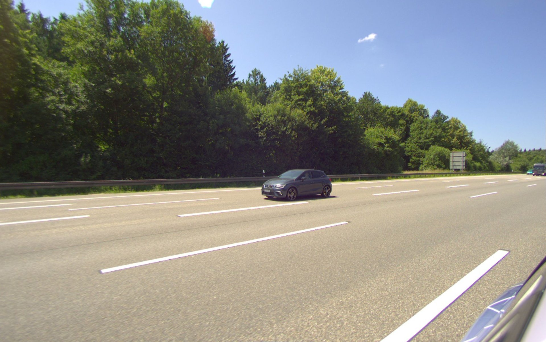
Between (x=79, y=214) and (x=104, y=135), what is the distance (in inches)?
670

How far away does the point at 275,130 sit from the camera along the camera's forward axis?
3131 cm

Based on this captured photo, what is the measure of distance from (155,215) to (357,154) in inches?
1438

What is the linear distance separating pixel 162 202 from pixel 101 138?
15269 mm

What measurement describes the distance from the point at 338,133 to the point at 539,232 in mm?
31306

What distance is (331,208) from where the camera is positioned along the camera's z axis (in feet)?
34.8

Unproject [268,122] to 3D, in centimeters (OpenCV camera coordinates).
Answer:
(-11, -484, 3168)

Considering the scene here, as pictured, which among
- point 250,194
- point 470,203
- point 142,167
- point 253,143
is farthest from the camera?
point 253,143

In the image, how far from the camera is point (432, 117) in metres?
77.9

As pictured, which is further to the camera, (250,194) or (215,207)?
(250,194)

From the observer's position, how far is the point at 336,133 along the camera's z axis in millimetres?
37787

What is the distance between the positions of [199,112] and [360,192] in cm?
1676

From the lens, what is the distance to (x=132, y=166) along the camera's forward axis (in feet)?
73.9

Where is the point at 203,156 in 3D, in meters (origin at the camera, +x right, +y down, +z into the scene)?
(-5.95, -1.00, 25.60)

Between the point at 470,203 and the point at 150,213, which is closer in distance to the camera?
the point at 150,213

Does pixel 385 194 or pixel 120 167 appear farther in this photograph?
pixel 120 167

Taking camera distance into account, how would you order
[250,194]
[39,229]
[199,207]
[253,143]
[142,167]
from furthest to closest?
1. [253,143]
2. [142,167]
3. [250,194]
4. [199,207]
5. [39,229]

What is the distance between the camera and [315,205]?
11.4 metres

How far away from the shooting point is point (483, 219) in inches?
331

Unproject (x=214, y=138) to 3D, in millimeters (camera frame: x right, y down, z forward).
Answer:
(-4830, -2484, 25031)

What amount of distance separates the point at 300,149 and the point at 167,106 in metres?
16.2

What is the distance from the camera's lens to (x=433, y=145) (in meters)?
69.9

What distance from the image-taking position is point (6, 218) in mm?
8258
